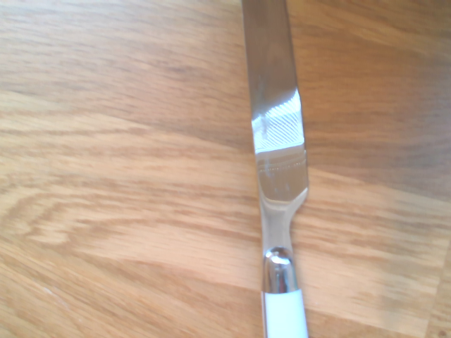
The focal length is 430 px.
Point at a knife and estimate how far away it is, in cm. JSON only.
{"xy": [278, 141], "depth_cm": 14.4}
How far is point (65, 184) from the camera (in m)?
0.145
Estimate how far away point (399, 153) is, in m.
0.145
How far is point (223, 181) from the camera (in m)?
0.145
